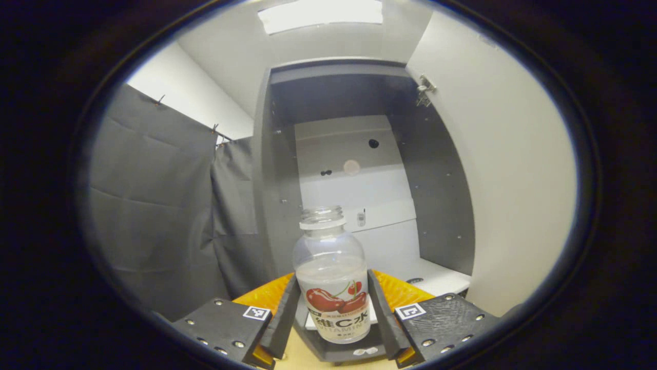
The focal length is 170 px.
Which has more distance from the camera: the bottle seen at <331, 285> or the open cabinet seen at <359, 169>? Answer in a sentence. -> The open cabinet is further away.
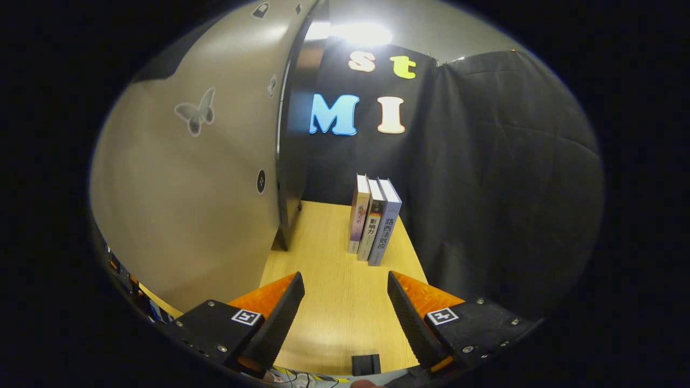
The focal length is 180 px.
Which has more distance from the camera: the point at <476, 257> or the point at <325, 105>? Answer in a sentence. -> The point at <325, 105> is further away.
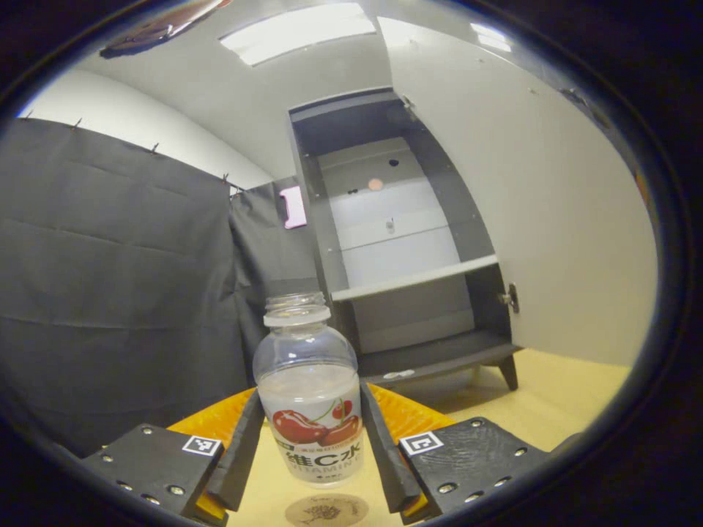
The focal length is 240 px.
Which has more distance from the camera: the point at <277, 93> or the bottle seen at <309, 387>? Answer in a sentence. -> The point at <277, 93> is further away.
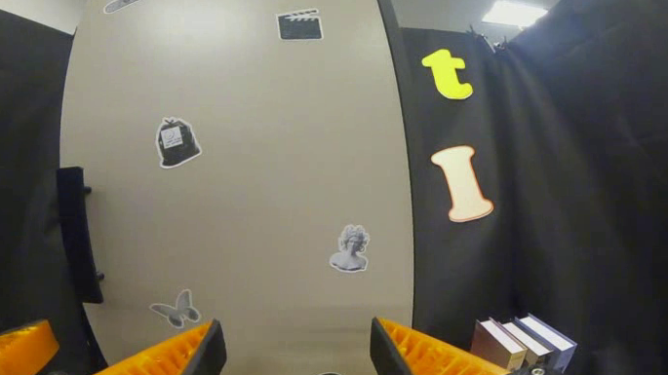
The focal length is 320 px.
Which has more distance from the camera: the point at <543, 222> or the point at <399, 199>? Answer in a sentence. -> The point at <543, 222> is further away.
